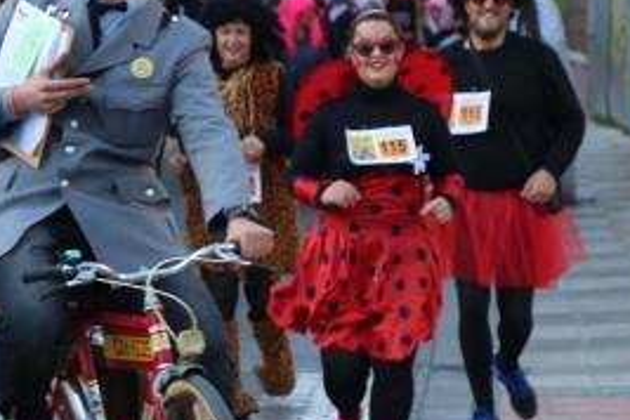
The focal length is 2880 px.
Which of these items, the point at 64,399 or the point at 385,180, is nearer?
the point at 64,399

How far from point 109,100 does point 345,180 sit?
8.76ft

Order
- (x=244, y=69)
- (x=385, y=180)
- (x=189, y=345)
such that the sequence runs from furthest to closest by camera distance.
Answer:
1. (x=244, y=69)
2. (x=385, y=180)
3. (x=189, y=345)

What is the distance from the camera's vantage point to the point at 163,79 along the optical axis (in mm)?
7167

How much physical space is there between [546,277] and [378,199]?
3.79 ft

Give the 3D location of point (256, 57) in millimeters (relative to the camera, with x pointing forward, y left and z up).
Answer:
(11470, 235, 606)

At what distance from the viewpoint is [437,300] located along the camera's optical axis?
974 cm

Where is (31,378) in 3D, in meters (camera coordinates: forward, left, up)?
(7.06, 0.70, -0.42)

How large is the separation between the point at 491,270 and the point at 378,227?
0.98 m

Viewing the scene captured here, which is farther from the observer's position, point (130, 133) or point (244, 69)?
point (244, 69)

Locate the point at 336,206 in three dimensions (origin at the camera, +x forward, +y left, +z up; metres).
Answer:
(9.67, -0.07, 0.01)

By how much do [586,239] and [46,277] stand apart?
537 inches

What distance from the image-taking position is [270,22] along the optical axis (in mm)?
11489

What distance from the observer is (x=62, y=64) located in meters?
7.03

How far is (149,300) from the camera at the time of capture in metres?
6.71

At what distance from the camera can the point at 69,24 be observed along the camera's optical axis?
713 cm

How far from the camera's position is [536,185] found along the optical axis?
10.5 m

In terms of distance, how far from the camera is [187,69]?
719 centimetres

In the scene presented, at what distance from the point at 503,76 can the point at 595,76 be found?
2728cm

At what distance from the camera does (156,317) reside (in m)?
6.73

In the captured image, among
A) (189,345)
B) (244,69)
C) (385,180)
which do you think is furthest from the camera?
(244,69)

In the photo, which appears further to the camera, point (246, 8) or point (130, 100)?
point (246, 8)

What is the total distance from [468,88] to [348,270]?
123 cm
